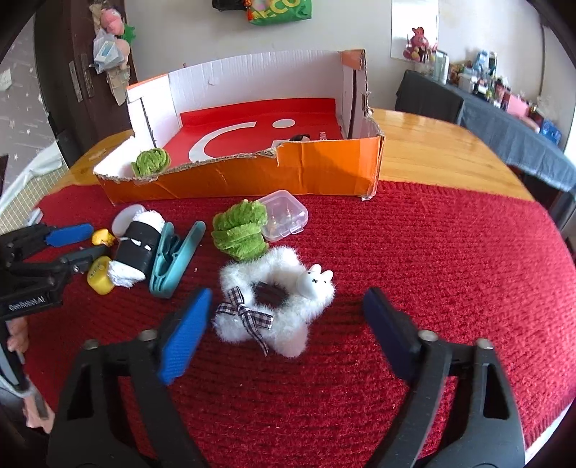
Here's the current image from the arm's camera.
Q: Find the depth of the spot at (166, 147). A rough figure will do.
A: ~28 centimetres
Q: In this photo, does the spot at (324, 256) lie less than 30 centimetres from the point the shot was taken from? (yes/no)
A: Yes
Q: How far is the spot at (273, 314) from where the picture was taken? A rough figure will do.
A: ~10 centimetres
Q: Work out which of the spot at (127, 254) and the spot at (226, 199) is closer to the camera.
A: The spot at (127, 254)
